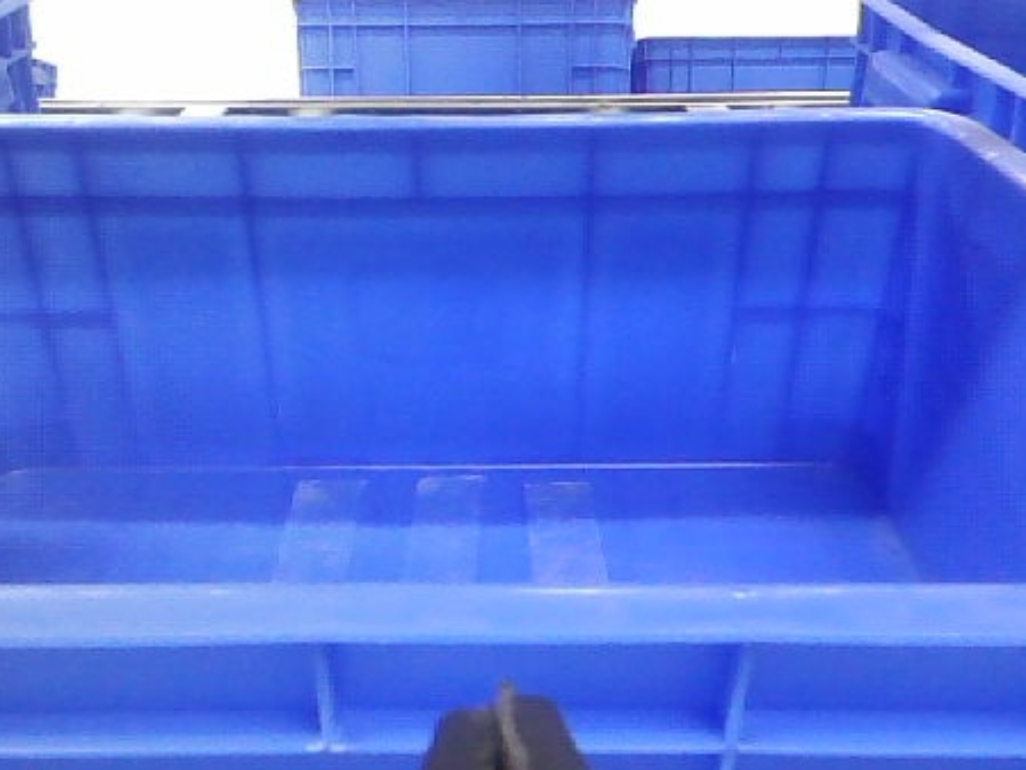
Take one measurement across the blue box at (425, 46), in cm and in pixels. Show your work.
Actual size ≈ 40.9 cm
Edge pixels: (300, 46), (631, 46)
Size in the image = 631 - 300 = 331 px
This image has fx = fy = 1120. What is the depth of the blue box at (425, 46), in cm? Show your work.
Distance = focal length · actual size / size in the image = 1120 · 40.9 / 331 = 138.4 cm
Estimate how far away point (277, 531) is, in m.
0.480
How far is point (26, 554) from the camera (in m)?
0.466
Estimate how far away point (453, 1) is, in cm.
137.3
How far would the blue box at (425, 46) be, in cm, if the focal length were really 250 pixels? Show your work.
Distance = focal length · actual size / size in the image = 250 · 40.9 / 331 = 30.9 cm
